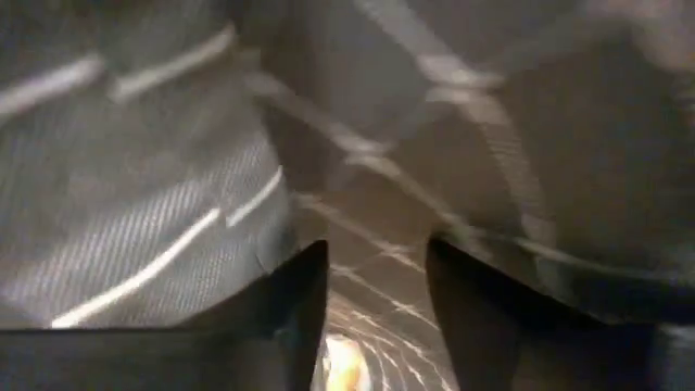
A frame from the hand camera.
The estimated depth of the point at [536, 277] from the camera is 8 centimeters.
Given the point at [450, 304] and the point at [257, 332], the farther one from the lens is the point at [450, 304].
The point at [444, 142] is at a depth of 7 centimeters.
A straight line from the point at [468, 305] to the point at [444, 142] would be 4 centimeters long.
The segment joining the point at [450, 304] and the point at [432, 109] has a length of 5 centimeters.
